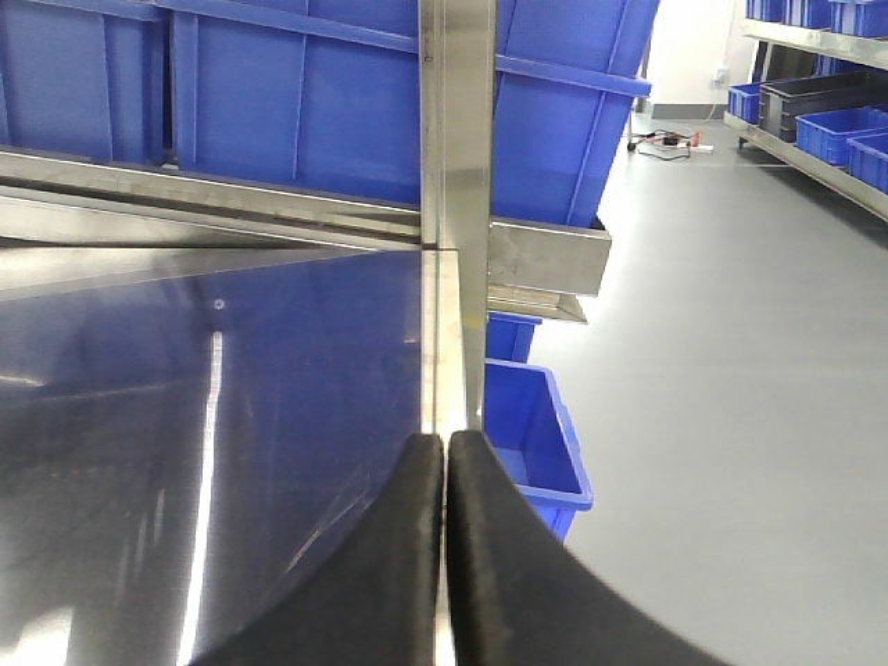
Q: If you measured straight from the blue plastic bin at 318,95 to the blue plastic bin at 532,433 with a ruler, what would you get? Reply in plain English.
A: Looks like 0.772 metres.
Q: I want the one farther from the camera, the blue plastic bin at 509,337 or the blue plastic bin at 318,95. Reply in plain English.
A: My answer is the blue plastic bin at 509,337.
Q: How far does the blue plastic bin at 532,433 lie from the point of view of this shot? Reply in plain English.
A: I'd estimate 1.248 metres.
